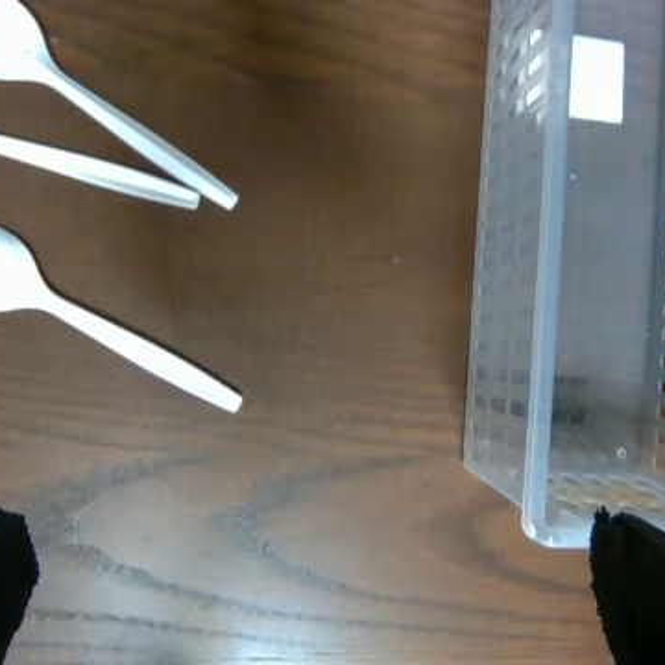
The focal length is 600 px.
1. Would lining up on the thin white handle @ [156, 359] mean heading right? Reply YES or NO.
NO
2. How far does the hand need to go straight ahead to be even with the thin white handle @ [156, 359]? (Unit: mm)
177 millimetres
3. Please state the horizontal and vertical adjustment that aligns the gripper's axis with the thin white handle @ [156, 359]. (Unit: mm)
70 millimetres to the left, 63 millimetres down
